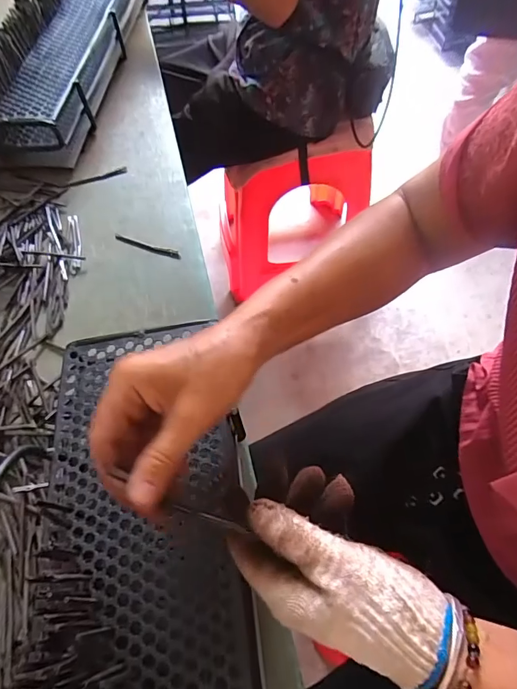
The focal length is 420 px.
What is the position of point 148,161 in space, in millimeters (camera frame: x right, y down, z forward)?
(-170, -281, 653)

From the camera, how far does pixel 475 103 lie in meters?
1.148

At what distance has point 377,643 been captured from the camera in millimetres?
215

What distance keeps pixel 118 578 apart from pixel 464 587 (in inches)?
11.77

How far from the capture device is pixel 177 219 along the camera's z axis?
0.583 meters

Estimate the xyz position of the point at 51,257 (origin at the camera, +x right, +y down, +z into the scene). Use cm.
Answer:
(-26.4, -11.2, 54.1)

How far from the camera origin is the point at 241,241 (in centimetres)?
106.9

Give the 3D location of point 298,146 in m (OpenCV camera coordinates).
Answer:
(0.081, -0.402, 0.863)

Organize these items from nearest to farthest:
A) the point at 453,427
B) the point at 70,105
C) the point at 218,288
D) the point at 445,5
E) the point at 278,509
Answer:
the point at 278,509, the point at 453,427, the point at 70,105, the point at 218,288, the point at 445,5

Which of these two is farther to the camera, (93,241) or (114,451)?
(93,241)

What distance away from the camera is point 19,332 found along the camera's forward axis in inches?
19.38

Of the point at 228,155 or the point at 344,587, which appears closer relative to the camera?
the point at 344,587

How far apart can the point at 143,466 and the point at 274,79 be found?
745mm

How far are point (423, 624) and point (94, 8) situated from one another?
97.7cm

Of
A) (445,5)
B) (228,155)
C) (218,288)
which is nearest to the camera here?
(228,155)

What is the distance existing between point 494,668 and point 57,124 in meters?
0.719

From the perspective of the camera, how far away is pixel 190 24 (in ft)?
7.309

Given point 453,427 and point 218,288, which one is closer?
point 453,427

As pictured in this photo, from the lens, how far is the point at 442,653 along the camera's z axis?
0.689 feet

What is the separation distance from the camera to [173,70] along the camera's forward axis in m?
1.043

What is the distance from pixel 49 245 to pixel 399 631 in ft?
1.822

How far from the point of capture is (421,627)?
0.214m

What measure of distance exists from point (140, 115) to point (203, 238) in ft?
2.289
